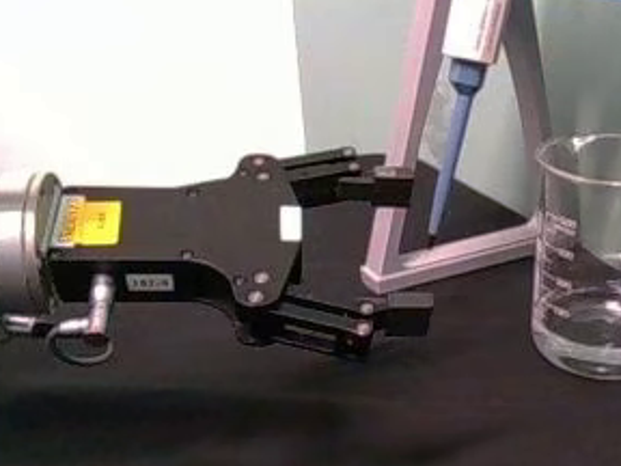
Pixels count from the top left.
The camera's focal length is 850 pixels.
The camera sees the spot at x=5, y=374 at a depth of 51.5 cm.
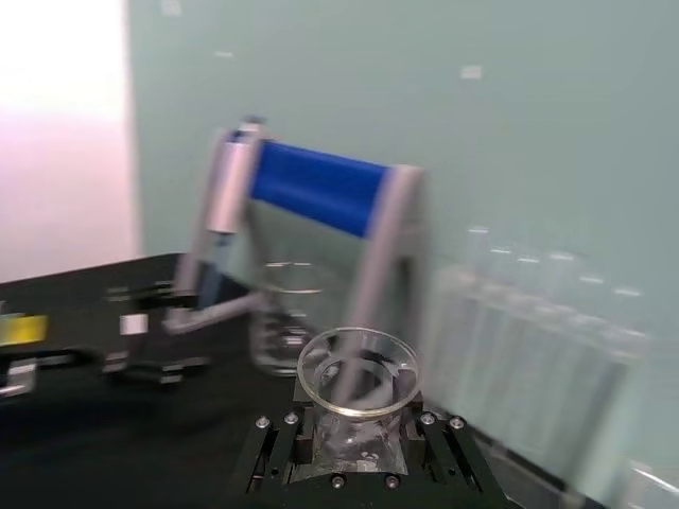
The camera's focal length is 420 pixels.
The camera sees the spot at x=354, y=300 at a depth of 38.0 cm.
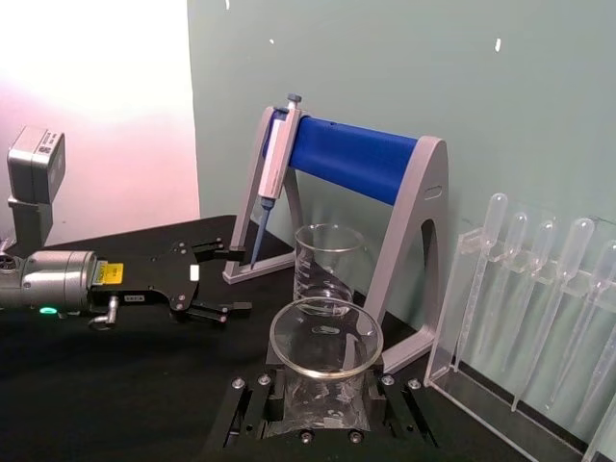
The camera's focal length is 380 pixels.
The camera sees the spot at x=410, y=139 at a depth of 37.6 cm.
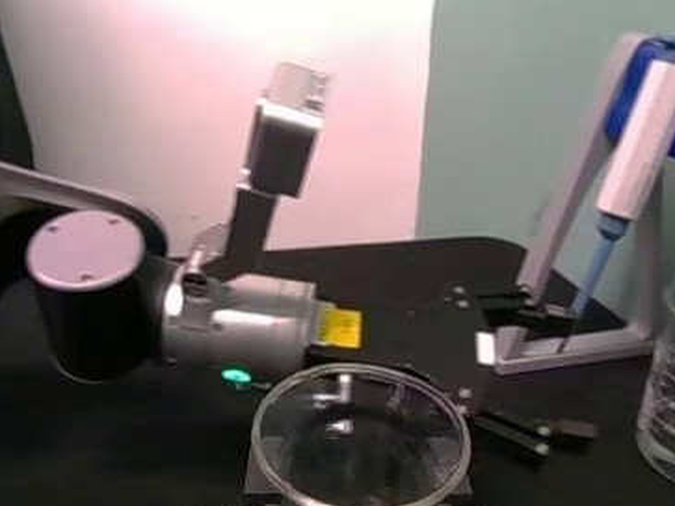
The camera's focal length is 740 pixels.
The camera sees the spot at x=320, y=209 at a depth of 115.5 cm.
